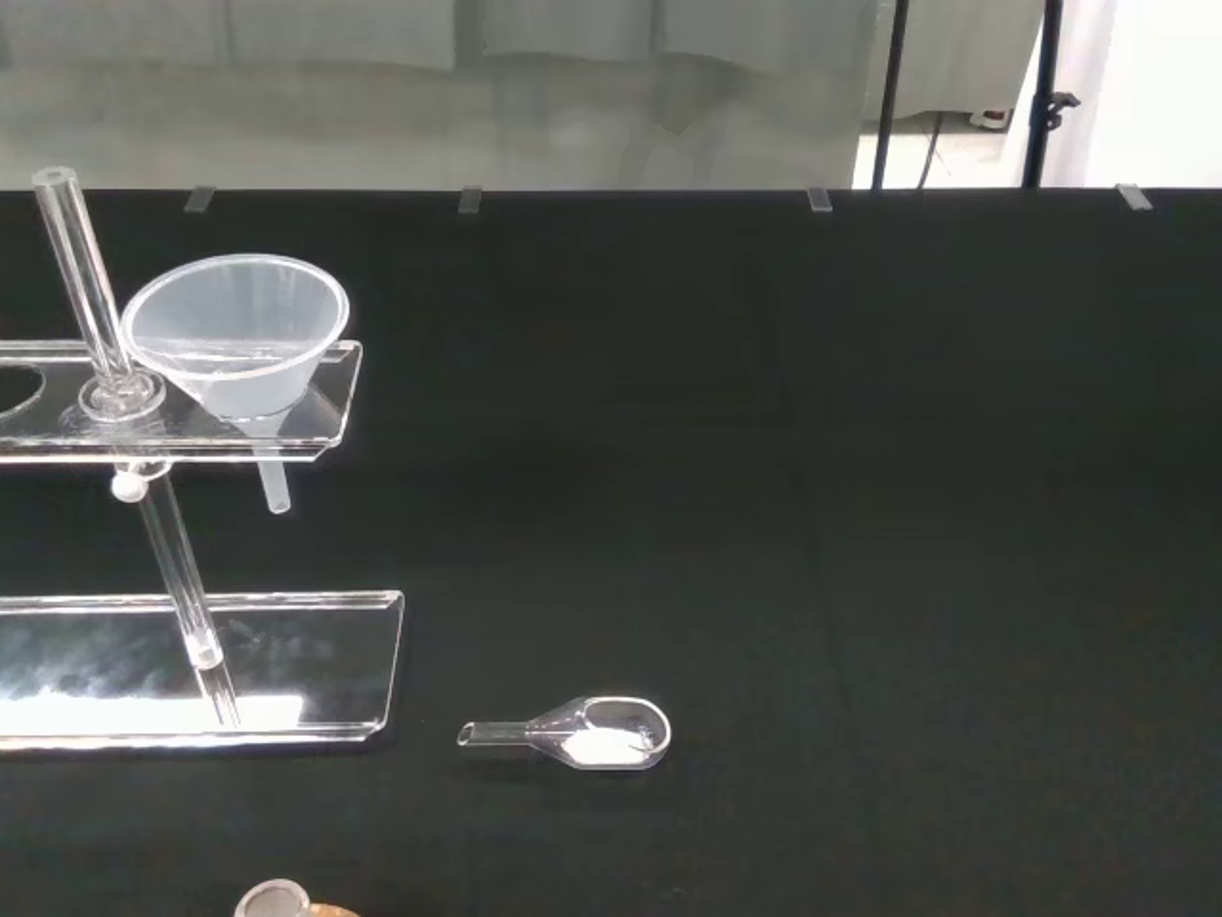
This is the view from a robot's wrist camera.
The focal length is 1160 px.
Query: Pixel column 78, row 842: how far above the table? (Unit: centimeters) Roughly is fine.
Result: 0 cm
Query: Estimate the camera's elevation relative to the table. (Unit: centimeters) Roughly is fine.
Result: 50 cm
